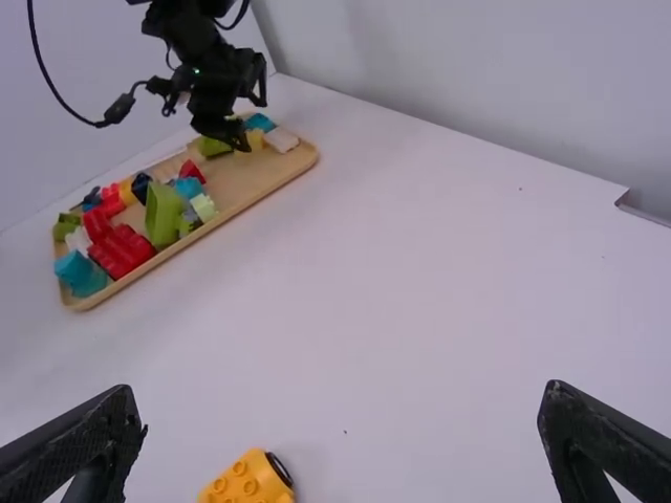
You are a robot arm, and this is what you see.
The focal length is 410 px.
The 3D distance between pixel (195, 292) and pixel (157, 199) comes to 123 mm.
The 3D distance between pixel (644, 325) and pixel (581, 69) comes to 240 mm.
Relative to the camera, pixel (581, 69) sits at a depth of 378 mm.
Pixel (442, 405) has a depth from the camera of 289 mm.
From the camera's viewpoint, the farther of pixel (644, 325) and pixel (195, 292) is pixel (195, 292).
